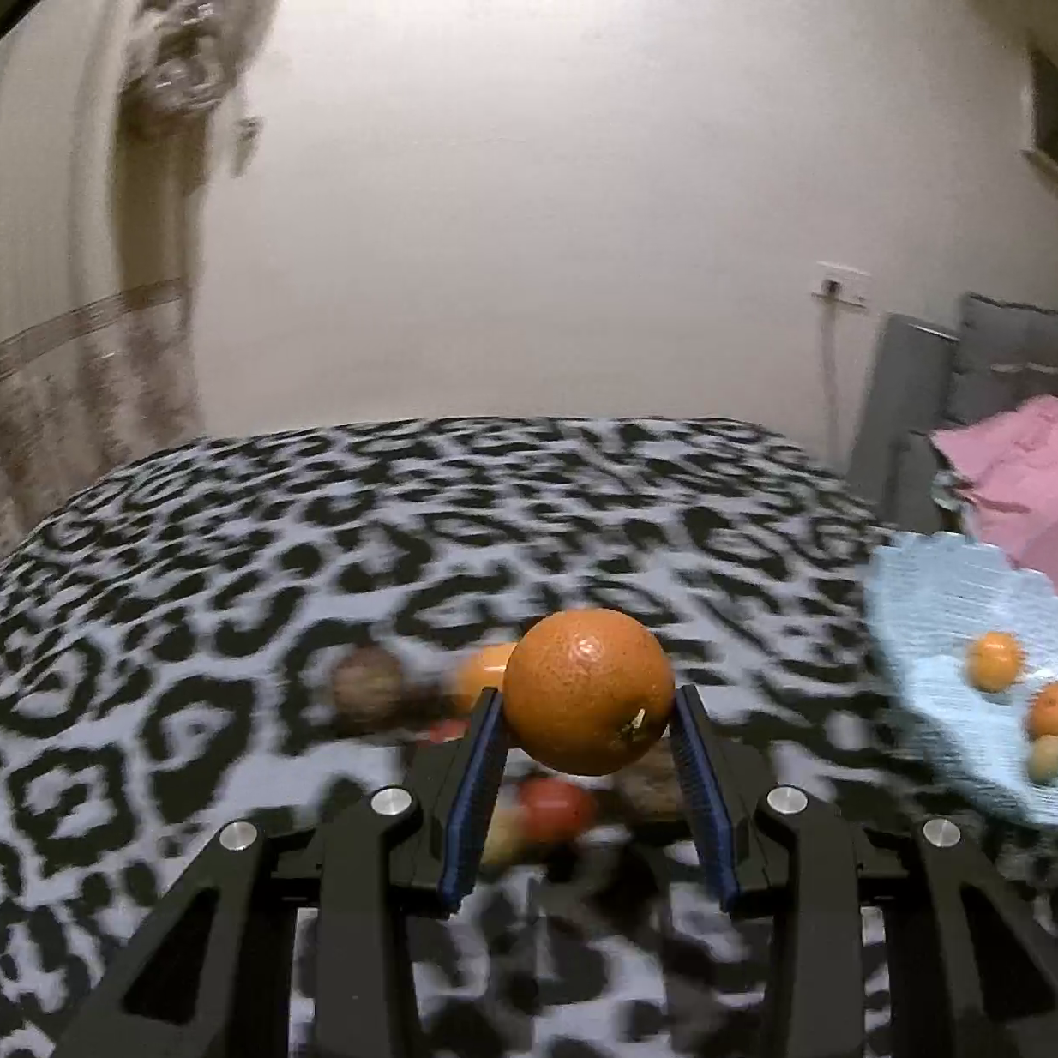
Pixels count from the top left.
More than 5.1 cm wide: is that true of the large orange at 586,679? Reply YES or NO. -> NO.
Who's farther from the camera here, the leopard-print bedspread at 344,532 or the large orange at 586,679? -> The leopard-print bedspread.
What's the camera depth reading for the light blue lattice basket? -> About 28.7 cm.
